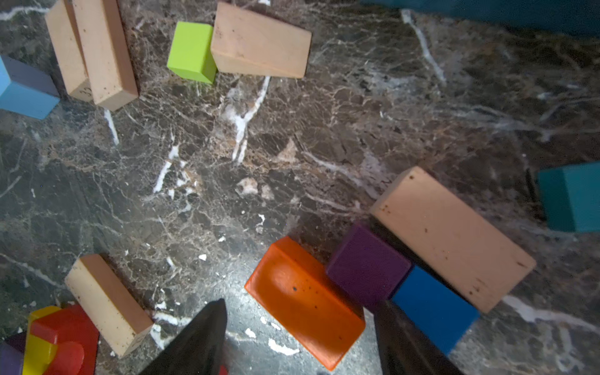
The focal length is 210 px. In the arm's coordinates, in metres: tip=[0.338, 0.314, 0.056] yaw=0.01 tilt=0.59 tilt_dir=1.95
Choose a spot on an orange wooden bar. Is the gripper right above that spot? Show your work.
Orange wooden bar: pixel (290, 285)
Where the gripper would land: (304, 300)
Gap right in the image ≈ -0.007 m
Gap up in the image ≈ 0.006 m
Image right, in the arm's axes = (cos(yaw), sin(yaw)) = (cos(0.01), sin(0.01)) = (1.000, 0.010)
Image up, in the arm's axes = (-sin(yaw), cos(yaw)) = (-0.010, 1.000)
Move = gap right × image right + gap up × image up = -0.007 × (1.000, 0.010) + 0.006 × (-0.010, 1.000) = (-0.007, 0.006) m
Target = tip + move = (0.338, 0.314) + (-0.007, 0.006) = (0.331, 0.320) m
Distance to move = √((-0.007)² + 0.006²) = 0.009 m
Lined up (within 0.02 m)? 0.009 < 0.02, so yes
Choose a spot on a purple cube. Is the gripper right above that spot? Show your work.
Purple cube: pixel (367, 268)
Where the gripper would land: (304, 300)
Gap right in the image ≈ 0.031 m
Gap up in the image ≈ 0.017 m
Image right, in the arm's axes = (cos(yaw), sin(yaw)) = (cos(0.01), sin(0.01)) = (1.000, 0.010)
Image up, in the arm's axes = (-sin(yaw), cos(yaw)) = (-0.010, 1.000)
Move = gap right × image right + gap up × image up = 0.031 × (1.000, 0.010) + 0.017 × (-0.010, 1.000) = (0.031, 0.017) m
Target = tip + move = (0.338, 0.314) + (0.031, 0.017) = (0.369, 0.331) m
Distance to move = √(0.031² + 0.017²) = 0.035 m
Lined up (within 0.02 m)? 0.035 ≥ 0.02, so no
